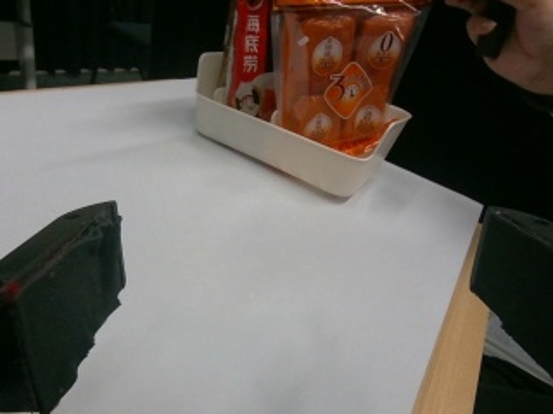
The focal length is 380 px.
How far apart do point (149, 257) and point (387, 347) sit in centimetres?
17.5

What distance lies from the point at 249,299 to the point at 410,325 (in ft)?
0.40

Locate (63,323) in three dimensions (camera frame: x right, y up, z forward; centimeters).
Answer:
(-3.8, -2.1, 6.5)

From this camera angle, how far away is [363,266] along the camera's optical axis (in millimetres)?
328

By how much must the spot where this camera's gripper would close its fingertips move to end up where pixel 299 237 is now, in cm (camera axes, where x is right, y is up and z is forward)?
(1.5, -1.9, 22.3)

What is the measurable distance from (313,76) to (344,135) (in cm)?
7.0

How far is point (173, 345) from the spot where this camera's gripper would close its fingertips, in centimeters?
13.5

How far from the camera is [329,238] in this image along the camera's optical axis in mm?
349

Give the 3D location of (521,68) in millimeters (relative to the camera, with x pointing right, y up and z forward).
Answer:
(253, 144, 395)

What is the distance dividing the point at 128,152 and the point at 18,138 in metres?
0.10

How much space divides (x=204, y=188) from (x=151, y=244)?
0.327 feet

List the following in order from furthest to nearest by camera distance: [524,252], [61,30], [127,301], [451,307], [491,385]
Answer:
[61,30]
[451,307]
[491,385]
[127,301]
[524,252]

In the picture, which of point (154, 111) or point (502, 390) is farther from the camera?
point (154, 111)

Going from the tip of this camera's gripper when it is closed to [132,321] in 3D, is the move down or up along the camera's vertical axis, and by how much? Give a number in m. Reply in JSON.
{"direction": "down", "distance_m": 0.059}

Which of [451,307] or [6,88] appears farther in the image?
[6,88]

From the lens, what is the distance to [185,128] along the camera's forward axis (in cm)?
46.8

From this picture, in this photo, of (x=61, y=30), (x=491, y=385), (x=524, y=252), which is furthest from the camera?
(x=61, y=30)

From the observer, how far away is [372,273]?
32.2cm

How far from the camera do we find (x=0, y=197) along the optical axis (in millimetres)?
270

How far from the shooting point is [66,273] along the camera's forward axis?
65mm

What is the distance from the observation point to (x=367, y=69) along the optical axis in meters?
0.38

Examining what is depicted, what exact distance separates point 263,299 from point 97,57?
8.202 feet

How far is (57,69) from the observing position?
2.14 metres

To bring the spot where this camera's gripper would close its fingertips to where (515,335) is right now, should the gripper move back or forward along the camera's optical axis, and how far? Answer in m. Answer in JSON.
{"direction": "back", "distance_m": 0.031}

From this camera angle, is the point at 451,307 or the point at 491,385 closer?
the point at 491,385

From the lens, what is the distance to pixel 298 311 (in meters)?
0.26

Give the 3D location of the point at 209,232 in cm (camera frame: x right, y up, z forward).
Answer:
(-5.5, -2.1, 30.6)
